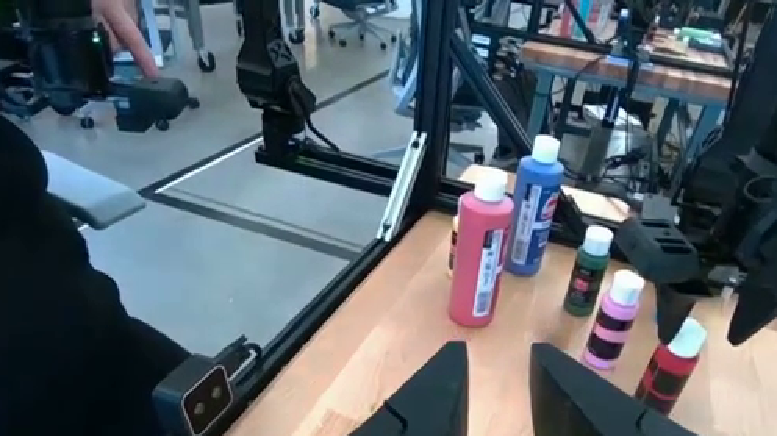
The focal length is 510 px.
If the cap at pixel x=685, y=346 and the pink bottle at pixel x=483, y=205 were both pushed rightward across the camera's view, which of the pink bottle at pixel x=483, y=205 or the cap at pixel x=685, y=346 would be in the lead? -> The cap.
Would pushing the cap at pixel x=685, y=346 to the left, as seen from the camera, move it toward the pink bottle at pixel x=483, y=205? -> Yes.
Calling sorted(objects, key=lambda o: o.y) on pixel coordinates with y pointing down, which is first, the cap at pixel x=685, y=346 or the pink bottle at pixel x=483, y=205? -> The pink bottle.
